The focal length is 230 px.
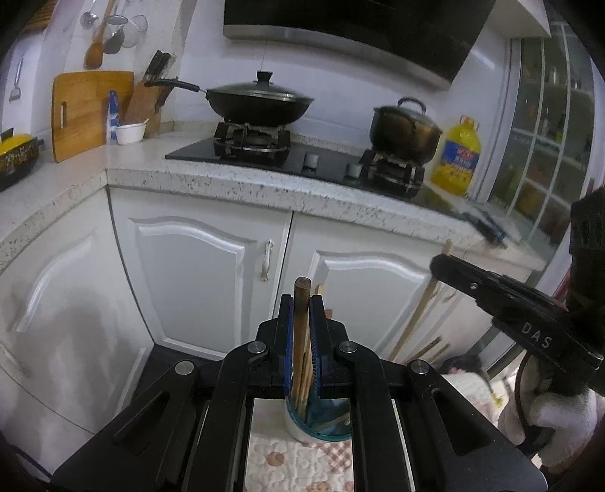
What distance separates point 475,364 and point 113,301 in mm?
1336

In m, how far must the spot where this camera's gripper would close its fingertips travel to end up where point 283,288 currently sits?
0.43

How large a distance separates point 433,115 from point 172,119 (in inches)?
45.09

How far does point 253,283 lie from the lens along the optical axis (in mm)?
545

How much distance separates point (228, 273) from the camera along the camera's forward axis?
0.53m

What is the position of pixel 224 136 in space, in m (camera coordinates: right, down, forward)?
(-0.231, -0.339, 0.633)

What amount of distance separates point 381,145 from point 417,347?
704 mm

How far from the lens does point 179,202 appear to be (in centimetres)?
42.8

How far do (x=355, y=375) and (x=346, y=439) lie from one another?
0.22 m

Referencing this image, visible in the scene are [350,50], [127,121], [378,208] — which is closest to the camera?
[378,208]

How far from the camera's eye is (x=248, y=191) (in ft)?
1.30

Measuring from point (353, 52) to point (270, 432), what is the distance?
3.608 feet

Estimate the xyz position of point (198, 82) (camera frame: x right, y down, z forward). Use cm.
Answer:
(-42.1, -68.8, 72.6)

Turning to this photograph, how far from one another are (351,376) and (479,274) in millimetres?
100

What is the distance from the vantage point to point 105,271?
0.45 m

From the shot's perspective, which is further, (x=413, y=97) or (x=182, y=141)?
(x=413, y=97)

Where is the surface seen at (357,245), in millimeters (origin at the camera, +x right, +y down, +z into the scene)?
(122, -4, 481)

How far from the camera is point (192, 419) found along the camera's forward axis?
0.169 ft

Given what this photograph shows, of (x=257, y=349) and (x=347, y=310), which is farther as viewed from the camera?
(x=347, y=310)

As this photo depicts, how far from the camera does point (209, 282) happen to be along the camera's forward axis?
54.9 cm

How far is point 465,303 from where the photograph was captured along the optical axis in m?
0.59

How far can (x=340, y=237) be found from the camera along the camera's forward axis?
0.47m

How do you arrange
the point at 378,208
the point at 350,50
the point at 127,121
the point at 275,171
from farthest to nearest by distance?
the point at 350,50 → the point at 127,121 → the point at 275,171 → the point at 378,208

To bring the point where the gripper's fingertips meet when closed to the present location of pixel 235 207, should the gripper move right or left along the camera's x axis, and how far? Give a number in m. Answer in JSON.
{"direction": "left", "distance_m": 0.124}

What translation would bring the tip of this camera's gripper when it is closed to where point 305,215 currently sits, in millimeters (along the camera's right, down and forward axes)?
(12, -96, 314)

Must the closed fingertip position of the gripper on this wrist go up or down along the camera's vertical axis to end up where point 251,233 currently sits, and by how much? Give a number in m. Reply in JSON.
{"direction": "up", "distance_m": 0.063}
